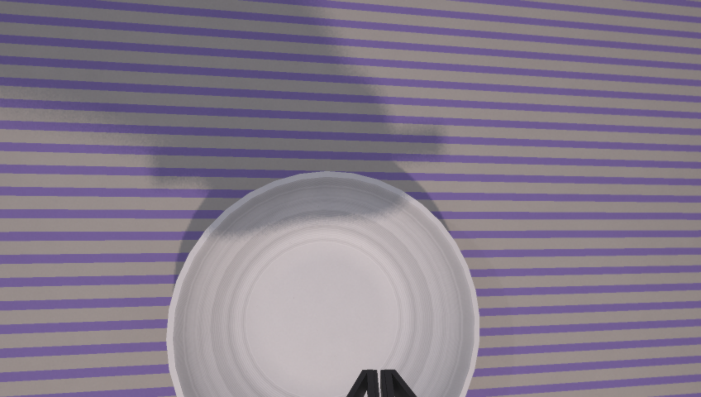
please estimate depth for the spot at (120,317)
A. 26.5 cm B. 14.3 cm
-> A
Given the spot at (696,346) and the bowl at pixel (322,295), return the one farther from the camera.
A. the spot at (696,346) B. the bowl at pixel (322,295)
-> A
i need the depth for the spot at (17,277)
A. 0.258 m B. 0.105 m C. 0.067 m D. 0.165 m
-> A
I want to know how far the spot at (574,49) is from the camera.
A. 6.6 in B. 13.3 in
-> B
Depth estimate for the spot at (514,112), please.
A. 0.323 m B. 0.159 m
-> A
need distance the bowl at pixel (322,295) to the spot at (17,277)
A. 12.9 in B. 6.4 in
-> B
